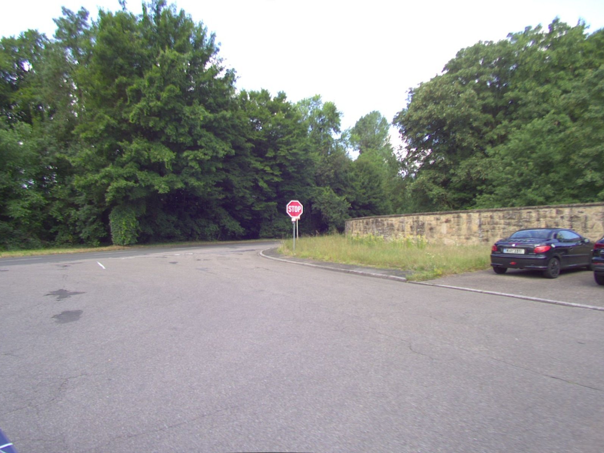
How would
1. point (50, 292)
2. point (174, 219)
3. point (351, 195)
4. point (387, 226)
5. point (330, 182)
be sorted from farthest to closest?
point (351, 195)
point (330, 182)
point (174, 219)
point (387, 226)
point (50, 292)

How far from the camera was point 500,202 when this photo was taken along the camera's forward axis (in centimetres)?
2875

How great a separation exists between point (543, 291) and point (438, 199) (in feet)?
97.8

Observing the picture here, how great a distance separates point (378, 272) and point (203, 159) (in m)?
19.4

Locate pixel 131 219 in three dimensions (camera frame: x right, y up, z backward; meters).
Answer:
(-13.00, 0.48, -27.72)

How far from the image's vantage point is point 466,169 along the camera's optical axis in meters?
35.0

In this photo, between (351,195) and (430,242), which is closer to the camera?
(430,242)

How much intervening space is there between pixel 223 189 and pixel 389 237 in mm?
18559

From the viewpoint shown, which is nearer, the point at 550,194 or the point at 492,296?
the point at 492,296

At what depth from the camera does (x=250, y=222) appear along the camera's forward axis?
45305 mm

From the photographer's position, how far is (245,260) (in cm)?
1868

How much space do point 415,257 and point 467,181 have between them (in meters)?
26.5

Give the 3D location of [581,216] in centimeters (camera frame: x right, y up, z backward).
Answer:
(1161, 39, -1670)

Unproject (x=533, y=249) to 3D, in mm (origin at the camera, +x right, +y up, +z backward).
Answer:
(6179, -603, -10616)

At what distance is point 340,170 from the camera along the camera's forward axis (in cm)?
6061

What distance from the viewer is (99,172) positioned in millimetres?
26655

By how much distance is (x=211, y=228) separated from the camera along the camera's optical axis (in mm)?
36202

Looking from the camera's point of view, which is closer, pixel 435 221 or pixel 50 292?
pixel 50 292

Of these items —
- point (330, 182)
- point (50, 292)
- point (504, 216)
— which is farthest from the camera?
point (330, 182)

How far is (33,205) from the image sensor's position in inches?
1046

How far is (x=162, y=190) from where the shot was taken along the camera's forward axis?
87.6ft

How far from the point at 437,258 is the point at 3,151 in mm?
29788

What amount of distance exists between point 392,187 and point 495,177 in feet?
51.2
